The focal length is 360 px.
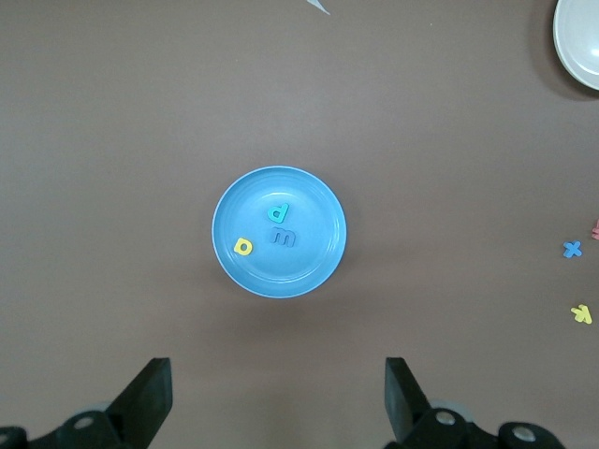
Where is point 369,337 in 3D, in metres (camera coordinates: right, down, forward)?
(0.108, 0.176, 0.586)

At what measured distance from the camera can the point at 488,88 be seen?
1.749ft

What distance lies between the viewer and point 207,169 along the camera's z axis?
0.543 m

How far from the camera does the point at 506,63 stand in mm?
528

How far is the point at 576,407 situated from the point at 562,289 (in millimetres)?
212

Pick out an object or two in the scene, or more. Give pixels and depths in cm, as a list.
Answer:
- blue plate (299,271): 56.0 cm

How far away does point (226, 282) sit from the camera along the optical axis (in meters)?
0.569

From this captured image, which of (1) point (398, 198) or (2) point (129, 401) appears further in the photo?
(1) point (398, 198)

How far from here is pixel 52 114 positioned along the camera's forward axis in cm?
52.7

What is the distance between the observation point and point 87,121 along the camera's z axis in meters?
0.530

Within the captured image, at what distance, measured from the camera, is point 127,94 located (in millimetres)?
525

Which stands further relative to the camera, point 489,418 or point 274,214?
point 489,418

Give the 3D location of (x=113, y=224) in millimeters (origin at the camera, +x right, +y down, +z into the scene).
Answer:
(-289, -6, 552)

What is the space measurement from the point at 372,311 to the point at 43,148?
559 mm

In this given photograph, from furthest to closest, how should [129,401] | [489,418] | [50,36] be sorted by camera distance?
[489,418], [50,36], [129,401]

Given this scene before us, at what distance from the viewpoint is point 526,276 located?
22.69 inches

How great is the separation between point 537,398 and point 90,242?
30.47 inches

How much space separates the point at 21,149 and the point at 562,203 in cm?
82.6
